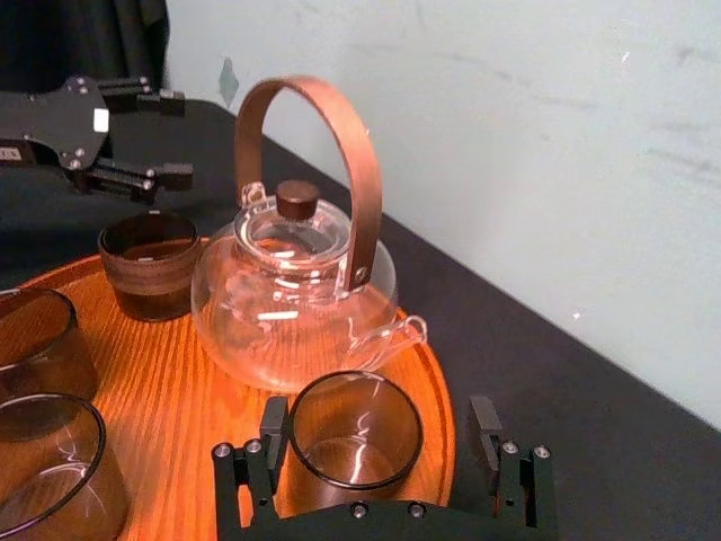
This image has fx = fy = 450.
<question>If I'm looking through this camera, how far away is the tray located at [169, 360]?
1: 31cm
2: 18cm
3: 11cm</question>
<answer>1</answer>
<question>Which has the larger depth value, the spot at [703, 477] or the spot at [320, 40]?
1: the spot at [703, 477]
2: the spot at [320, 40]</question>
<answer>2</answer>
<question>Tell me the distance from the viewpoint to the spot at [142, 80].
1: 33cm
2: 16cm</question>
<answer>1</answer>
